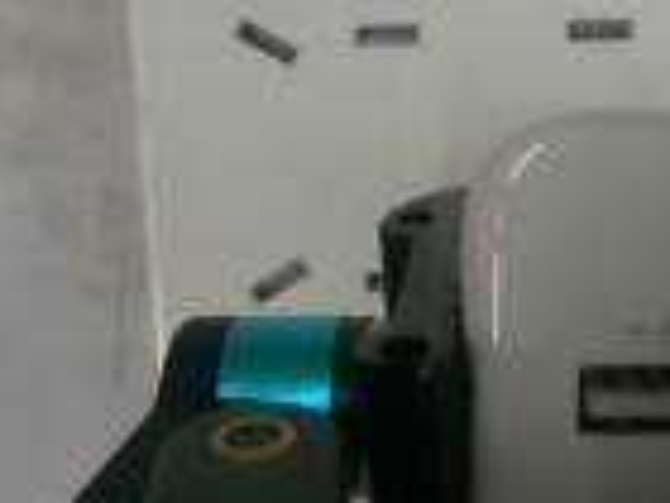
(1) Depth estimate for the spot at (614, 395), please. Report lengths in metres. Number only.
Solution: 0.088
(2) Estimate depth: the spot at (619, 21). Report lengths in metres. Number only.
Solution: 0.119
(3) From the camera, how far is the spot at (519, 376) in metres? Number only.
Solution: 0.090
